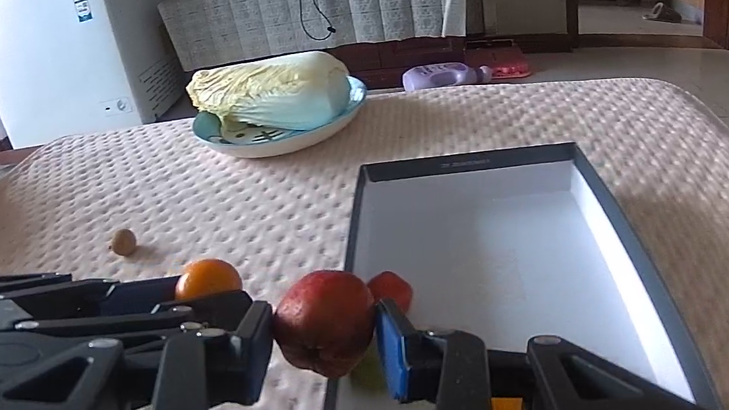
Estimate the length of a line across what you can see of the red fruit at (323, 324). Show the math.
Real size ≈ 3.0 cm
Edge pixels: (308, 368), (342, 271)
Size in pixels = √((342 − 308)² + (368 − 271)²) = 103 px
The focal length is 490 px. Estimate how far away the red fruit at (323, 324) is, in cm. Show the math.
Depth = focal length × real size ÷ size in pixels = 490 × 3.0 ÷ 103 = 14.3 cm
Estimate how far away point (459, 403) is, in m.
0.069
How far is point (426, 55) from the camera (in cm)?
177.4
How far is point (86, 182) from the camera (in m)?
0.551
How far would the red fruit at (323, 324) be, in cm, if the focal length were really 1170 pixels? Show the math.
Depth = focal length × real size ÷ size in pixels = 1170 × 3.0 ÷ 103 = 34.1 cm
